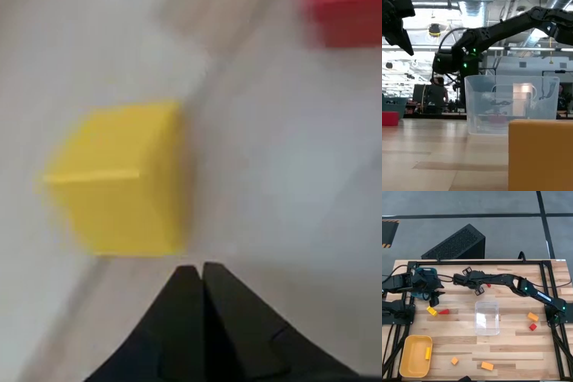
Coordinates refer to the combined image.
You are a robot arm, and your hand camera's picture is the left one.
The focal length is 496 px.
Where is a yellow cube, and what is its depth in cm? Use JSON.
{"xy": [121, 176], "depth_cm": 12.1}
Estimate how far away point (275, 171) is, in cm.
12.9
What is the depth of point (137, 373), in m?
0.061
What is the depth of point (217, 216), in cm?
13.7
